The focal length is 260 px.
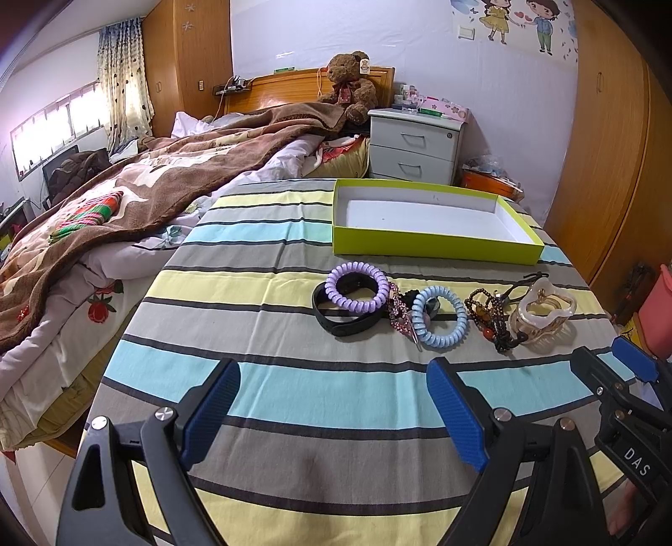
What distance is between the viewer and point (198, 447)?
65 mm

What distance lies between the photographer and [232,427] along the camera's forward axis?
0.487ft

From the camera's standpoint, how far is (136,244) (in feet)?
1.355

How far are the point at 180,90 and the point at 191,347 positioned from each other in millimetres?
2242

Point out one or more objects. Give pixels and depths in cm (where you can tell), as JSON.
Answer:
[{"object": "shallow lime-green box", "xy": [432, 245], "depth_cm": 26.5}, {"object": "striped cloth", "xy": [294, 402], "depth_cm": 16.5}, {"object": "unmade bed", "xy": [105, 218]}, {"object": "black wristband", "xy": [335, 326], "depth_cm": 19.9}, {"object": "purple coil band", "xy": [357, 286]}, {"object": "white nightstand", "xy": [413, 145], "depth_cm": 94.4}]

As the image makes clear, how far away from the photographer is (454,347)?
194 mm

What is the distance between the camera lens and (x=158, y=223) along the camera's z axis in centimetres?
46.5

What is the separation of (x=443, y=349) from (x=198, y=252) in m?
0.293

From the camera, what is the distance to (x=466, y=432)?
0.070 metres

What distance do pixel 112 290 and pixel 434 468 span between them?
621mm

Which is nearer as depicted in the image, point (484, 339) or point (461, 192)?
point (484, 339)

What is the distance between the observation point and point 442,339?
190 millimetres

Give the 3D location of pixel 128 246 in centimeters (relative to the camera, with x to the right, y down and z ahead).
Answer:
(-41.6, -8.6, 40.1)

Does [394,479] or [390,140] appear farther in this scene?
[390,140]

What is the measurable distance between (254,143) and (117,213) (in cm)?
60.2

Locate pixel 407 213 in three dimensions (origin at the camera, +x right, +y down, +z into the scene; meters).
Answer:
(0.108, -0.108, 0.349)

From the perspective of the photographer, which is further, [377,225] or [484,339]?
[377,225]

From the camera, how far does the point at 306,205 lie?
37.2 centimetres
